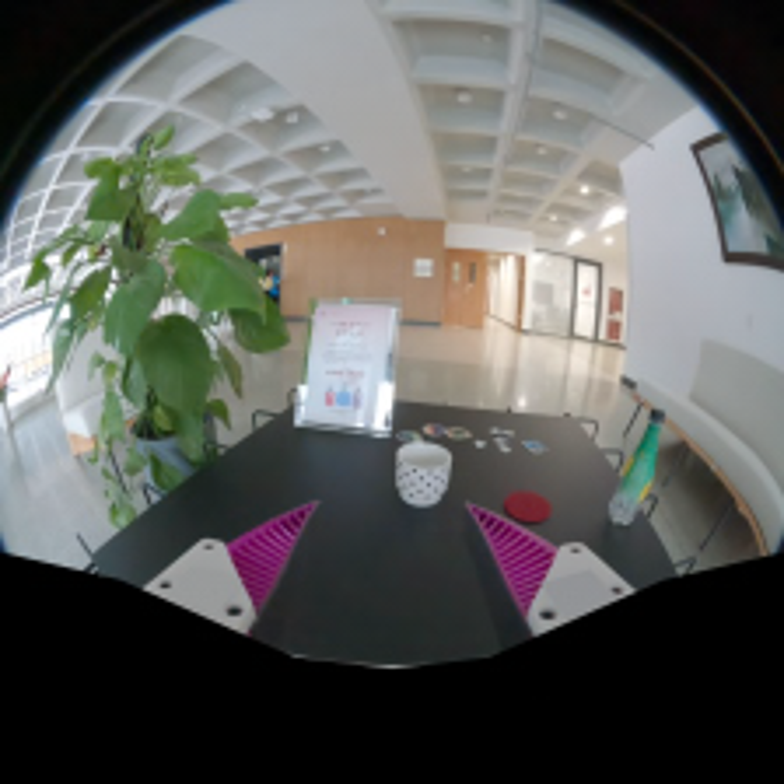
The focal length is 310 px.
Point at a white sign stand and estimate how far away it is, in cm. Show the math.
Pixel: (351, 365)
Endpoints: (308, 366), (392, 371)
Apparent size = sqrt((392 - 308)^2 + (371 - 366)^2) = 84 px
Physical size: about 21.4 cm
Depth = focal length * physical size / apparent size = 310 * 21.4 / 84 = 79.0 cm
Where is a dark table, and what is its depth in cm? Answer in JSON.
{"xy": [334, 579], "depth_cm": 32.2}
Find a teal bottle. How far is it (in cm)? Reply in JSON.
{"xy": [638, 474], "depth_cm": 35.4}
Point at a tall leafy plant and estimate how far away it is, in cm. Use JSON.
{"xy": [148, 309], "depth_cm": 38.4}
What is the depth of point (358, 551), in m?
0.375
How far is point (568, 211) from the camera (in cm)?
489.7
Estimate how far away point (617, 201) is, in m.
3.396
